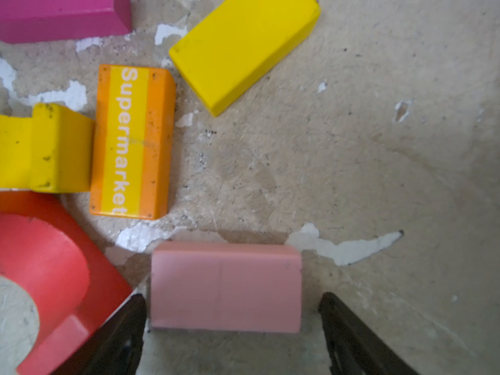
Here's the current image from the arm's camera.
Does moving the red block located at (12, 235) a short way to the left in the image take it farther from the pink block located at (223, 287)?
=> yes
If you cut the photo vertically between the red block located at (12, 235) and the pink block located at (223, 287), would the pink block located at (223, 287) be on the right-hand piece?
=> yes
